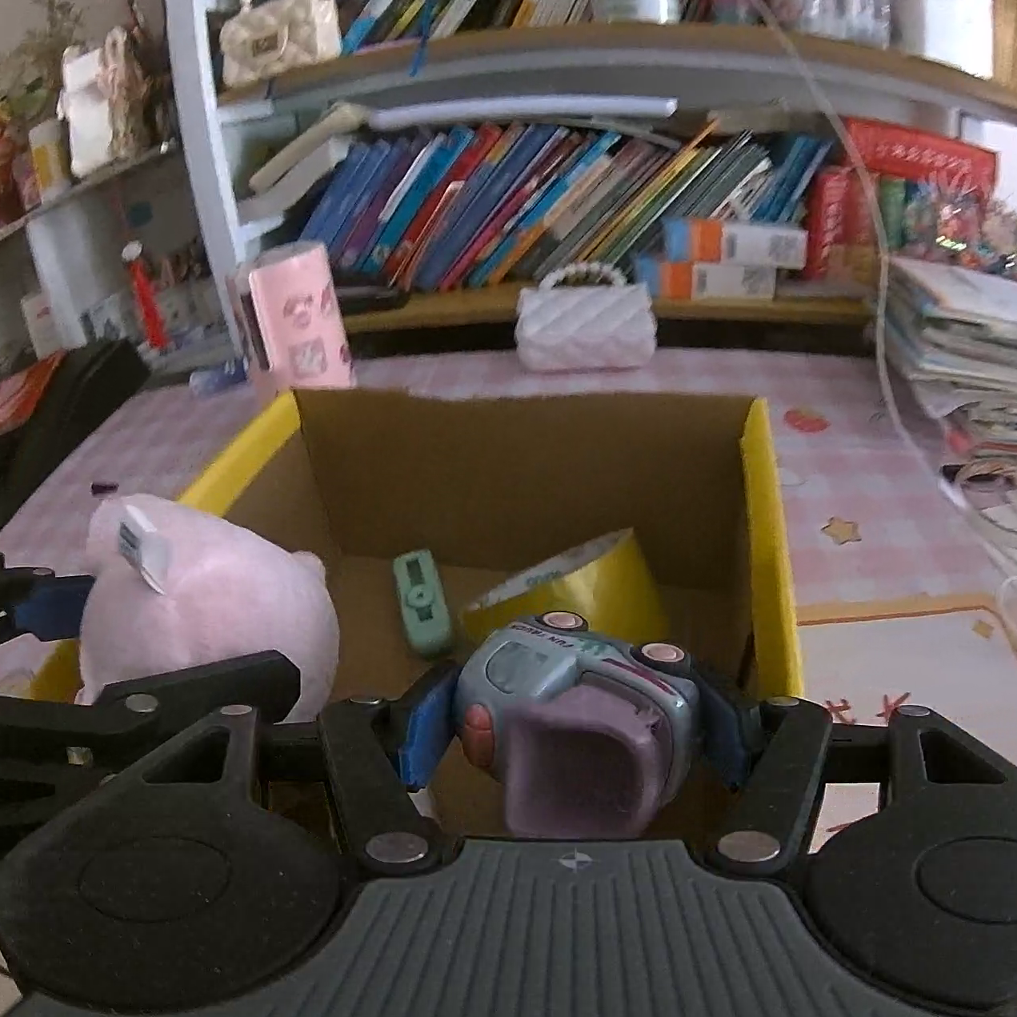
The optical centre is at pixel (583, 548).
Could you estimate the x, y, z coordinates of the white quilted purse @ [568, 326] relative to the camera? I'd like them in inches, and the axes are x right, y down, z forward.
(0.0, -7.1, 20.1)
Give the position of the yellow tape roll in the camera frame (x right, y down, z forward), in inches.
(0.4, 0.7, 8.6)
